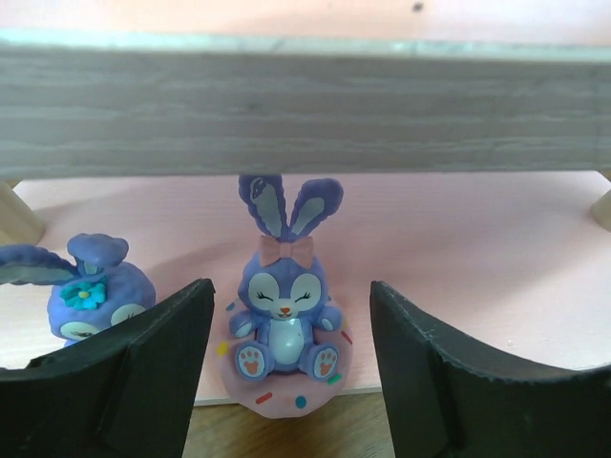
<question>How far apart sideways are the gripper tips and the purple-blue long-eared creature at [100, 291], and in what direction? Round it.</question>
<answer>0.06 metres left</answer>
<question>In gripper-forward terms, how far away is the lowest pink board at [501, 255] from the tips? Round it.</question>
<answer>0.05 metres</answer>
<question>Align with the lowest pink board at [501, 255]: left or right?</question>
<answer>right</answer>
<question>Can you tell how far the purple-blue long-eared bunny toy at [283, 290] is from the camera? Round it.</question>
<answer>0.15 metres</answer>
